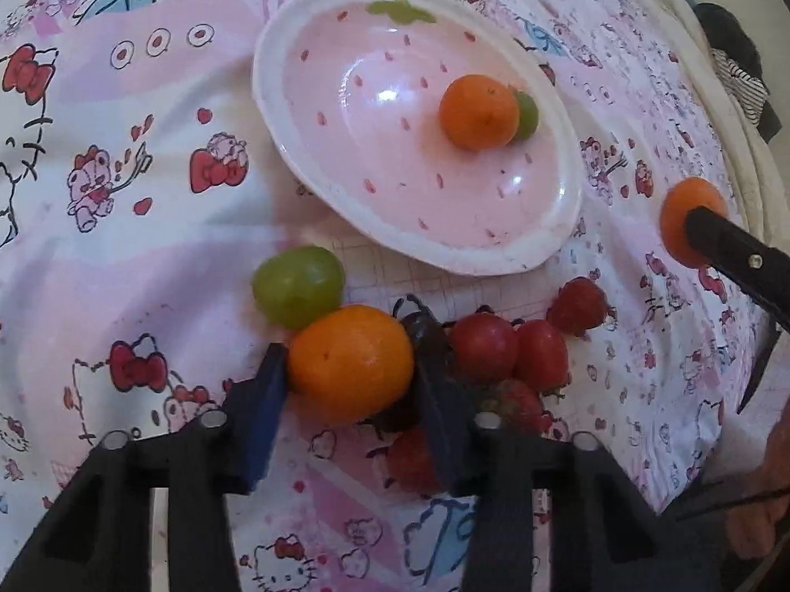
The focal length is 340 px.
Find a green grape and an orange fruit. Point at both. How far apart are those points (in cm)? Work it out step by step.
Green grape: pixel (298, 286), depth ≈ 11.2 cm
Orange fruit: pixel (351, 361), depth ≈ 9.7 cm
Offset in the image plane ≈ 2.7 cm
Depth offset = 11.2 - 9.7 = 1.5 cm
Distance = sqrt(offset in the image plane^2 + depth offset^2) = sqrt(2.7^2 + 1.5^2) = 3.1 cm
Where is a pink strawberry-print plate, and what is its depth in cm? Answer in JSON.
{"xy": [357, 64], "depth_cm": 17.1}
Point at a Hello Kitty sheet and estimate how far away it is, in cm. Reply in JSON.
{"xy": [98, 189], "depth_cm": 12.0}
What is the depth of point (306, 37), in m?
0.15
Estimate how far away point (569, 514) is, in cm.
4.7
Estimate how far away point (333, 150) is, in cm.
15.1
